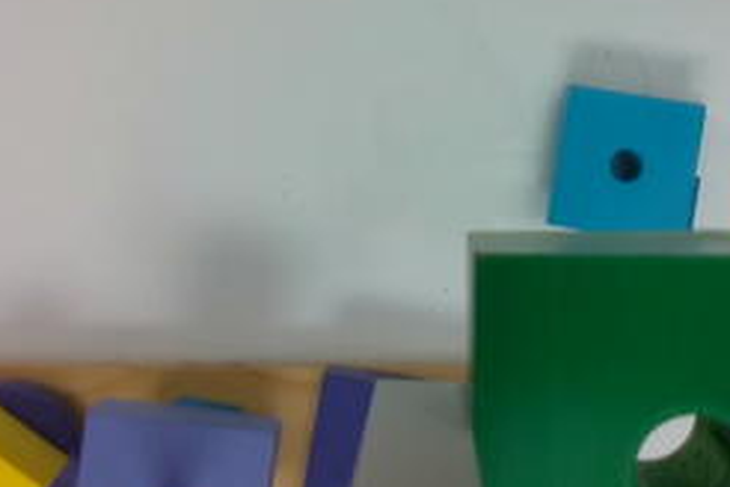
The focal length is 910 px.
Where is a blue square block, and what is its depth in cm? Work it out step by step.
Location: (627, 161)
Edge pixels: (561, 154), (696, 175)
Apparent span = sqrt((696 - 561)^2 + (175 - 154)^2) = 137 px
Actual span ≈ 6.7 cm
Depth = focal length * actual span / apparent span = 910 * 6.7 / 137 = 44.5 cm
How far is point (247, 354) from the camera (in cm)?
46.1
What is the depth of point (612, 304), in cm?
10.5
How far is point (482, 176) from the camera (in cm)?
46.6
